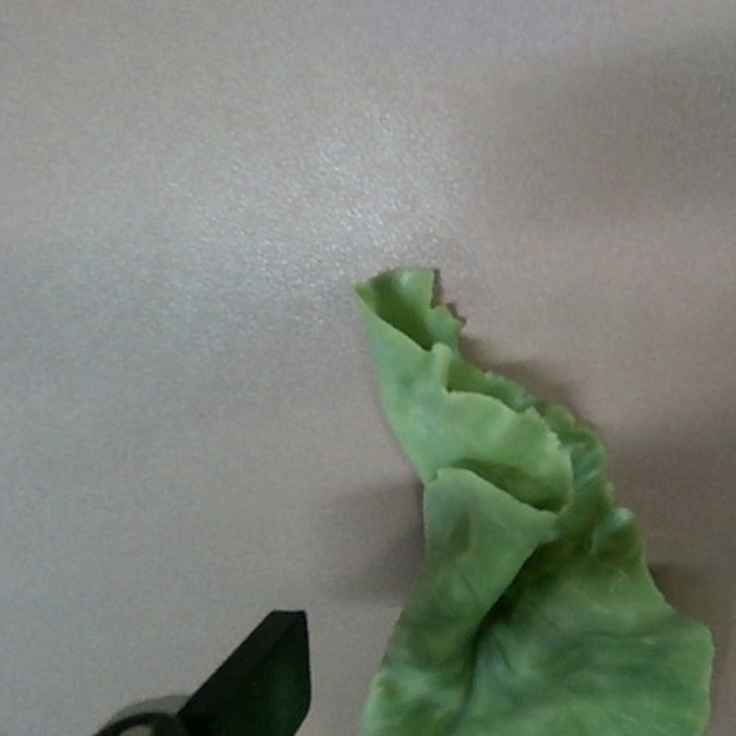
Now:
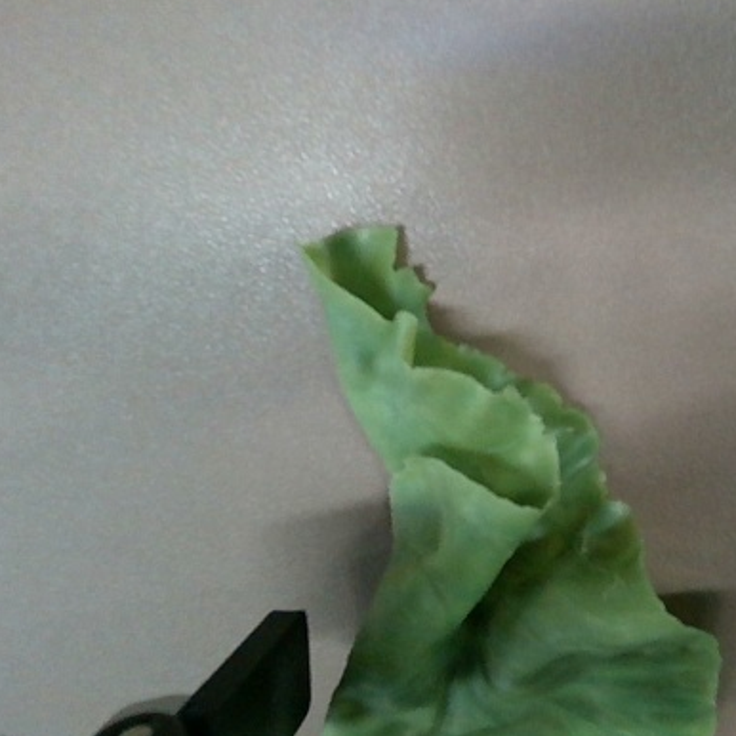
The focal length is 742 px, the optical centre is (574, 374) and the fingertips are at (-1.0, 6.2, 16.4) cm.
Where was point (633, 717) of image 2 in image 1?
[637, 703]
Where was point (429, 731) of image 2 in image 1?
[457, 710]
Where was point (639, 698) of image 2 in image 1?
[642, 685]
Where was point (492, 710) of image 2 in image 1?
[512, 692]
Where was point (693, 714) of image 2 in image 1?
[689, 699]
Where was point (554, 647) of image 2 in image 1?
[567, 634]
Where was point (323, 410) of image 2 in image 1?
[365, 428]
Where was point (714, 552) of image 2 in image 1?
[708, 552]
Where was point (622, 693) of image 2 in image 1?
[627, 680]
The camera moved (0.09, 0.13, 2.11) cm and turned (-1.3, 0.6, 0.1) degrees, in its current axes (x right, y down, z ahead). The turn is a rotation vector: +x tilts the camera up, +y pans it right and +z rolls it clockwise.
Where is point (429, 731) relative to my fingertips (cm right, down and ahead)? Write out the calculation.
In image 1: (457, 710)
Lens distortion: small
Corrected for the turn = (457, 710) rotated by (1.3, -0.6, -0.1) degrees = (451, 691)
Parallax in y = 691 - 731 = -40 px
Pixels from centre = 691 - 374 = 317 px
Depth = (focal length · move down - pixels from centre · move ahead) / parallax = (742 · 0.13 - 317 · 2.11) / (-40) = (96.46 - 668.87) / (-40) = -572.41 / (-40) = 14.3 cm
Right of the camera = (x - centre x) · depth / focal length = (429 - 574) · 14.3 / 742 = -2.8 cm
Down from the camera = (y - centre y) · depth / focal length = (731 - 374) · 14.3 / 742 = 6.9 cm
Offset = (right, down, depth) - fingertips = (-2.8, 6.9, 14.3) - (-1.0, 6.2, 16.4) = (-1.8, 0.7, -2.1) cm
Between the fingers? yes
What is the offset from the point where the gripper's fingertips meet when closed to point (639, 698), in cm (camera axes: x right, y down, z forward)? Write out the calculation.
In image 1: (642, 685)
Lens distortion: small
Corrected for the turn = (642, 685) rotated by (1.3, -0.6, -0.1) degrees = (634, 665)
Parallax in y = 665 - 698 = -33 px
Pixels from centre = 665 - 374 = 291 px
Depth = (focal length · move down - pixels from centre · move ahead) / parallax = (742 · 0.13 - 291 · 2.11) / (-33) = (96.46 - 614.01) / (-33) = -517.55 / (-33) = 15.7 cm
Right of the camera = (x - centre x) · depth / focal length = (639 - 574) · 15.7 / 742 = 1.4 cm
Down from the camera = (y - centre y) · depth / focal length = (698 - 374) · 15.7 / 742 = 6.9 cm
Offset = (right, down, depth) - fingertips = (1.4, 6.9, 15.7) - (-1.0, 6.2, 16.4) = (2.4, 0.7, -0.7) cm
Between the fingers? maybe
